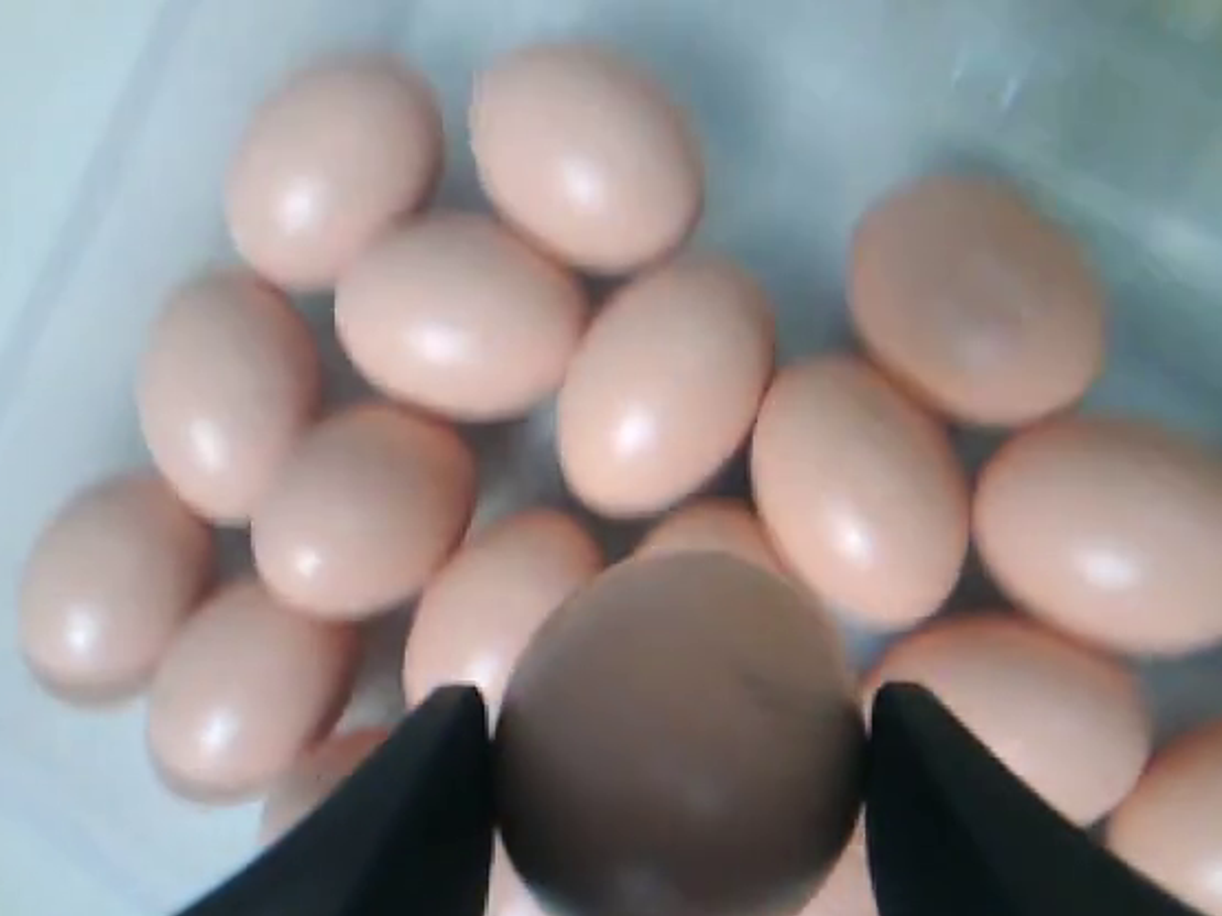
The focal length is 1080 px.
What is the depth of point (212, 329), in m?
0.247
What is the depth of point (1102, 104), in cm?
25.5
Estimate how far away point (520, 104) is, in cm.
23.2
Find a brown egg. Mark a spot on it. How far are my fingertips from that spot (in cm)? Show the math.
Where the fingertips would meet: at (680, 768), depth ≈ 12.0 cm
Brown egg: at (119, 571), depth ≈ 25.1 cm
Ahead = object depth - fingertip depth = 25.1 - 12.0 = 13.1 cm
Right of the fingertips ≈ -12.7 cm
Down from the fingertips ≈ -1.1 cm
Distance = √(ahead² + right² + down²) = √(13.1² + (-12.7)² + (-1.1)²) = 18.3 cm
